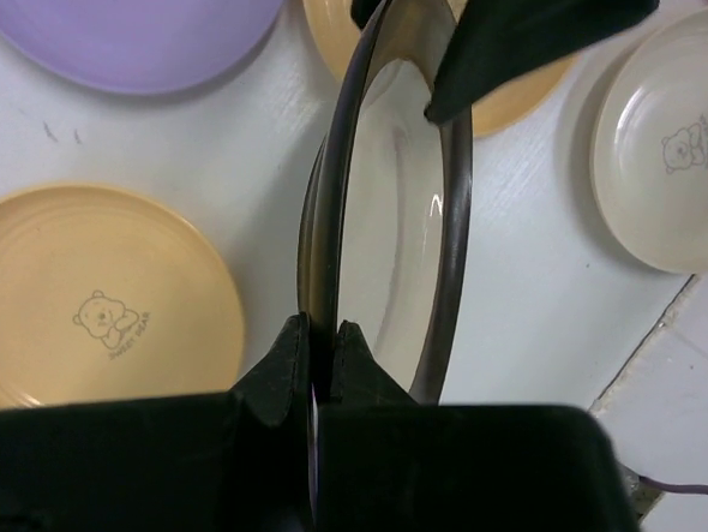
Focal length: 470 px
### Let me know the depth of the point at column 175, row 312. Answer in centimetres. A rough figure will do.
34 centimeters.

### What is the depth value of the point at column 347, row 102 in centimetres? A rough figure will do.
14 centimeters.

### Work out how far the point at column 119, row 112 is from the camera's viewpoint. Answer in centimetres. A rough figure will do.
31 centimeters.

